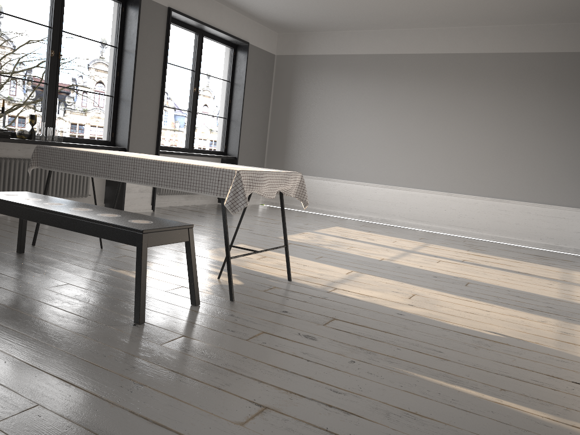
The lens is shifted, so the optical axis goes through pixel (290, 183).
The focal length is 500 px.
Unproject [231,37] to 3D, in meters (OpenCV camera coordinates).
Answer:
(-0.87, -2.20, 7.55)

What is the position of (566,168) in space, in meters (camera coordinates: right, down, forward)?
(3.64, -0.19, 6.60)

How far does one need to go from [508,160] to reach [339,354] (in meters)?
5.51

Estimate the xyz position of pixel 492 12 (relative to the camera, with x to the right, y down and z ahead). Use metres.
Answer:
(2.62, -2.20, 6.47)

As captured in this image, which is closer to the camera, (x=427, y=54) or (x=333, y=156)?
(x=427, y=54)

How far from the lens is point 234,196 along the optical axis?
289cm

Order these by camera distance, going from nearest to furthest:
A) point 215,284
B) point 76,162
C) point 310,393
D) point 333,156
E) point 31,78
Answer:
point 310,393
point 215,284
point 76,162
point 333,156
point 31,78

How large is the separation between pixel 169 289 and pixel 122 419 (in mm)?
1501

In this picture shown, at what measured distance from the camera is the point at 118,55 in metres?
6.03

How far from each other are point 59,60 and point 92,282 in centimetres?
323

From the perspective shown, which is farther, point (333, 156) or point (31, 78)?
point (31, 78)

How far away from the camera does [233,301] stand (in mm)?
2975

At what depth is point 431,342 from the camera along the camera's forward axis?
2.61m

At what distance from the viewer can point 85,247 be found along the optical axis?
4.04m

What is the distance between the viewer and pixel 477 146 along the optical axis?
7.13 m

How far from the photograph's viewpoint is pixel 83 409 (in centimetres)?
165

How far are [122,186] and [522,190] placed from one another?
5.27 metres

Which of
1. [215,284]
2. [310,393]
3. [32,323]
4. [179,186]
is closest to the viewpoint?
[310,393]

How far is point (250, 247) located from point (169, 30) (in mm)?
3280

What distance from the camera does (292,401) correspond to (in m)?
1.84

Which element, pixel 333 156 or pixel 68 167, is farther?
pixel 333 156

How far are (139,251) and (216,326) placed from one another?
0.54m

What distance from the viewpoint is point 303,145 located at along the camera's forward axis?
8.48 metres
